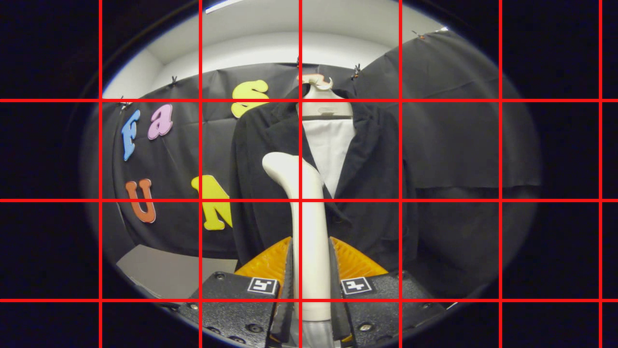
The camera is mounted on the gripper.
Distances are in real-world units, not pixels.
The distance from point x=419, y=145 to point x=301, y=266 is 565mm.
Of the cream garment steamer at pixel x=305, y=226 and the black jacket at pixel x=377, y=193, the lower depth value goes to the cream garment steamer.
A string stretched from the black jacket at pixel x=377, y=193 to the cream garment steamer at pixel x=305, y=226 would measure 235mm.
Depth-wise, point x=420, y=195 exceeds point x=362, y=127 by 174mm.
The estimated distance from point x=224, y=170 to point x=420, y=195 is 791mm.
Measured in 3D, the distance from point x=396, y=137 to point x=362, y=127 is 99mm.
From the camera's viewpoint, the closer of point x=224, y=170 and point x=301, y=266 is point x=301, y=266.
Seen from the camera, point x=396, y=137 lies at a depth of 326mm.
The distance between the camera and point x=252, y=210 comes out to 298mm.
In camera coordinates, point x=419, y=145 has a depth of 452mm.
